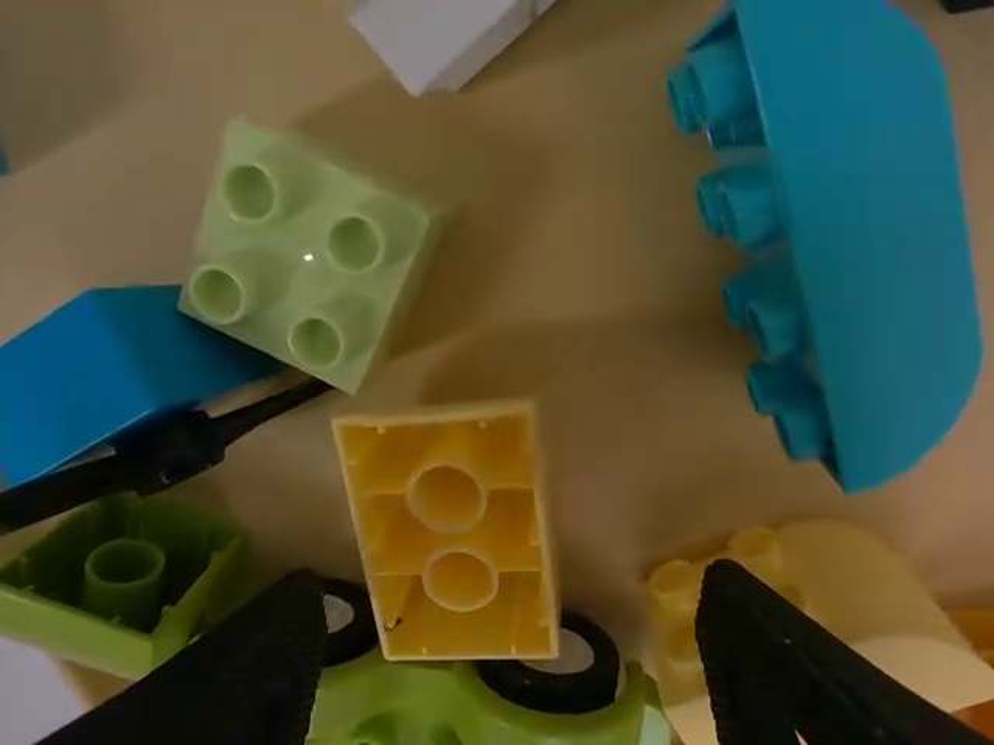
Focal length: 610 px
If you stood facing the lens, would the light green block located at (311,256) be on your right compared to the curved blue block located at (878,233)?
Yes.
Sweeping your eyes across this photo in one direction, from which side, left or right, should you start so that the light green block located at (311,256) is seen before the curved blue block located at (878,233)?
Left.
